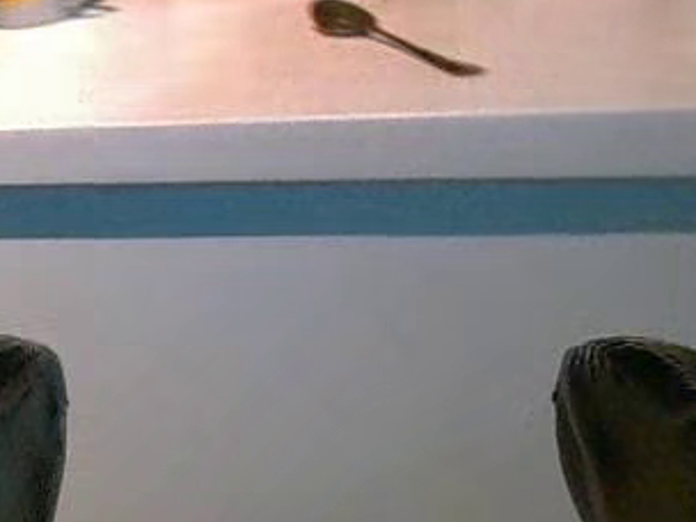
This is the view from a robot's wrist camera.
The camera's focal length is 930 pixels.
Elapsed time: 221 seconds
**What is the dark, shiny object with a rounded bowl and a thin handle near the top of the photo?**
It is a spoon.

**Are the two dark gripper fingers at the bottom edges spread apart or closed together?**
Spread apart

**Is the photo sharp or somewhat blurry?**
The photo is somewhat blurry and low in detail.

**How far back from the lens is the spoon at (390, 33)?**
approximately 61.7 centimetres

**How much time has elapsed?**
221 seconds

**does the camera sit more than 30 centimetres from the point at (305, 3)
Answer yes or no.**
yes

